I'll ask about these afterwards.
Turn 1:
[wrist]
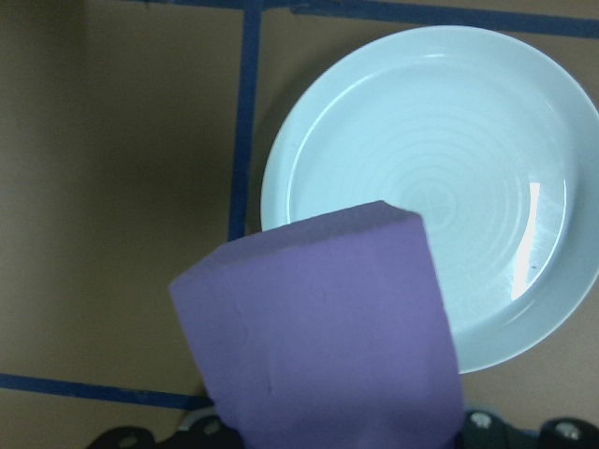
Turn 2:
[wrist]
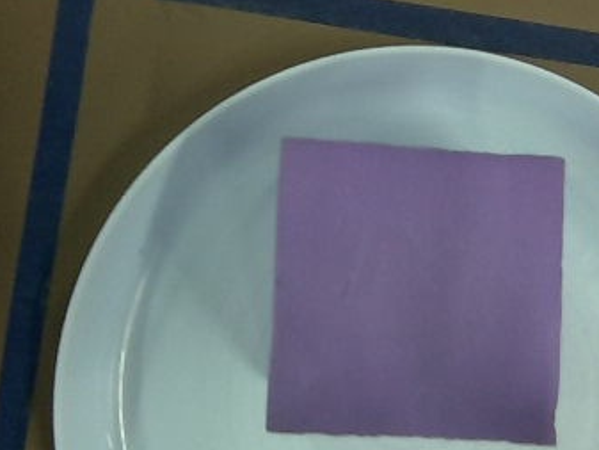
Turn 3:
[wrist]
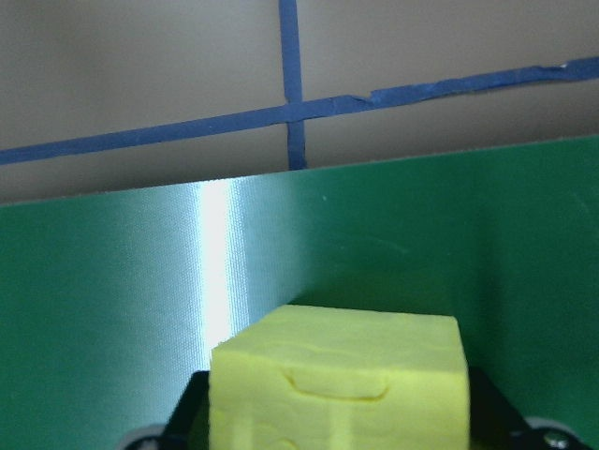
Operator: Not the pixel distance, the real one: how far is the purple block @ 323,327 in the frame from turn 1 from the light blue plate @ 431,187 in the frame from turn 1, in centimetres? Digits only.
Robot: 15.6
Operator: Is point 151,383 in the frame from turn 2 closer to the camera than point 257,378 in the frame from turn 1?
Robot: no
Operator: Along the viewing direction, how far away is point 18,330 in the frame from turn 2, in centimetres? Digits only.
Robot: 23.2
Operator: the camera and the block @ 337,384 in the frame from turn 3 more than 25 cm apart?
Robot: no
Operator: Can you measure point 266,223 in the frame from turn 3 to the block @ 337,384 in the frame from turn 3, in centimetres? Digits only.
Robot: 7.5
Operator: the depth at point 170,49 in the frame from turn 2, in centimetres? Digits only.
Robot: 23.2
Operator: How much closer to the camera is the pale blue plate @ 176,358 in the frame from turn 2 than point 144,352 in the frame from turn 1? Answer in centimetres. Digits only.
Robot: 4.0
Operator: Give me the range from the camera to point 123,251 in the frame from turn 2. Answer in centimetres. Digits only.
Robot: 22.6
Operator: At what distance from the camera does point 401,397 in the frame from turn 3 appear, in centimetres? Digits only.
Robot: 10.6
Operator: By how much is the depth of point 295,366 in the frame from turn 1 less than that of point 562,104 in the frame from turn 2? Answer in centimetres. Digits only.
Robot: 11.2
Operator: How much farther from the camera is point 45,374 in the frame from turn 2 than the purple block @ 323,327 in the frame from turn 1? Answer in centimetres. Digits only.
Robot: 12.4
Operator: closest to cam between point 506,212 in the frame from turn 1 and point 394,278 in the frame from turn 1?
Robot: point 394,278 in the frame from turn 1
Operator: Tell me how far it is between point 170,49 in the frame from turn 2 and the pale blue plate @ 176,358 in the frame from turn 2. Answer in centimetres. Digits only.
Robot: 8.6
